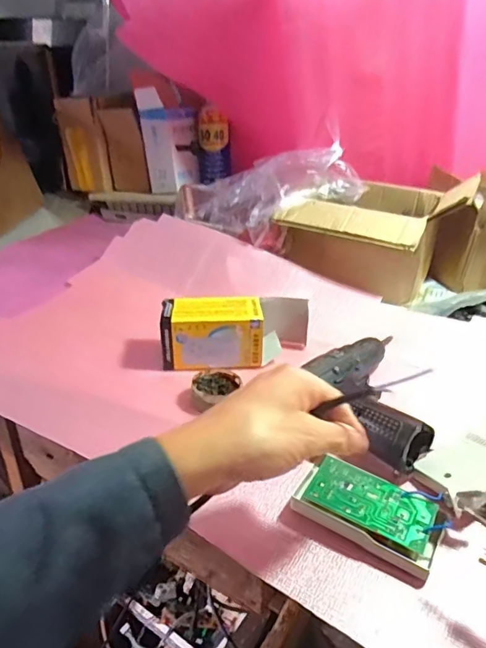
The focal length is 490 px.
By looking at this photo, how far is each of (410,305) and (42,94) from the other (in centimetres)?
95.0

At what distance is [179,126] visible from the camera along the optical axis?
92.8cm

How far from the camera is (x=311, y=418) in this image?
32.2 cm

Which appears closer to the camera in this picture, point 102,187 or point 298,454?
point 298,454

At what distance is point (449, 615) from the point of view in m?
0.339

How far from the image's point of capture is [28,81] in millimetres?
1103

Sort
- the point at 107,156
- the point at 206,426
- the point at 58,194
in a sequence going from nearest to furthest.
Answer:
the point at 206,426 → the point at 107,156 → the point at 58,194

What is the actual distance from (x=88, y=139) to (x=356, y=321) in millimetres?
691

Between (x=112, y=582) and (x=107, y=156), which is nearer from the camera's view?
(x=112, y=582)

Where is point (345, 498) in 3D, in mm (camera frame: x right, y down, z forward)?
(83, 141, 396)

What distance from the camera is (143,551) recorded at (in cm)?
27.9

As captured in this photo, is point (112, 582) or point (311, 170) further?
point (311, 170)

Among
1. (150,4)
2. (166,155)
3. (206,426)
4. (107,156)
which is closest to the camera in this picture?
(206,426)

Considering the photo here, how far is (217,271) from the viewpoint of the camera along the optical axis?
743 millimetres

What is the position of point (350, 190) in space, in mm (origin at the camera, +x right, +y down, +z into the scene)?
(160, -198, 725)

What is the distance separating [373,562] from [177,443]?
20.4cm

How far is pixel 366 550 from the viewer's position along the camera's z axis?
15.11 inches

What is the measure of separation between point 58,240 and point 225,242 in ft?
1.129

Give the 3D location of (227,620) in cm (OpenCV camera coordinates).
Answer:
(-2.6, 50.3, 83.0)

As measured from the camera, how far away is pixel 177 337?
55.6cm

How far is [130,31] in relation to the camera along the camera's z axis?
0.754 meters

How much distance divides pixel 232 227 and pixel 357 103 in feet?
0.937

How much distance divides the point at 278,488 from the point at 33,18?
70.14 inches
